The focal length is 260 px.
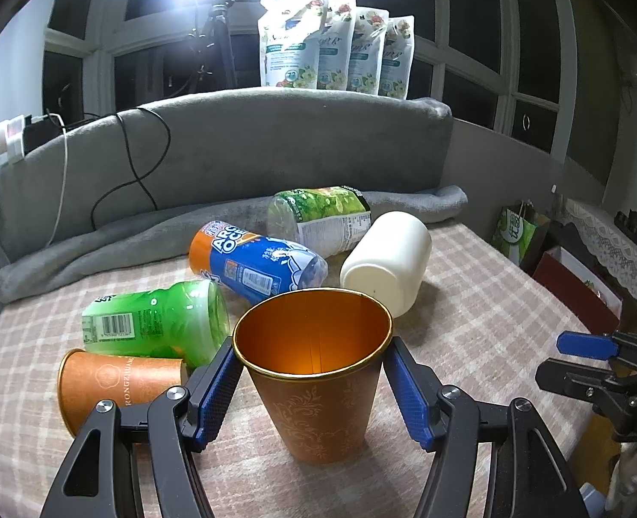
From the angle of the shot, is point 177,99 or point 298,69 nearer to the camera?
point 177,99

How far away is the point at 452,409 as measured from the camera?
0.206 ft

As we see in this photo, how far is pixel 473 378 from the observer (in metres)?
0.176

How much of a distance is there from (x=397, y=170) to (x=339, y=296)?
34.1 centimetres

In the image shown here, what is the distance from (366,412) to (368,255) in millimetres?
126

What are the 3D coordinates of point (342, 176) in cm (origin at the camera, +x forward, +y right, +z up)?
(38.1, 3.6, 12.4)

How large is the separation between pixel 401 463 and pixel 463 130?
0.524 meters

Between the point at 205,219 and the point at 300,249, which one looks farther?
the point at 205,219

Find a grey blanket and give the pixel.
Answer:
(234, 159)

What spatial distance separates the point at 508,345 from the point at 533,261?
0.583 m

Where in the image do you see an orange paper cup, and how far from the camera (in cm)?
(319, 386), 8.3 cm

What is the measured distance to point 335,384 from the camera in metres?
0.085

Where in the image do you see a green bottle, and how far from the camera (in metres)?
(161,322), 0.149 metres

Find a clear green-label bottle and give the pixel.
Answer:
[323,219]

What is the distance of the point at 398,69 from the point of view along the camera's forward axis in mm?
415

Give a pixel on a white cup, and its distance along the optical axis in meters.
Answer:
(387, 262), 0.200 meters

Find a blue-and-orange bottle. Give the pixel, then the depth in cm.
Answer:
(255, 266), 20.6 cm

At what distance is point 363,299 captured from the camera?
0.433 feet

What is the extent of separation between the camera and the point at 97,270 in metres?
0.256

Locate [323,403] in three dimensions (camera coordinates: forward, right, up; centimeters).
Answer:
(8.8, 0.2, -5.4)

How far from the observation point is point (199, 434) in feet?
0.193

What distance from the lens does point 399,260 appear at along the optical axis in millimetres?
203

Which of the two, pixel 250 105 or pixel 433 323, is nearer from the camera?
pixel 433 323
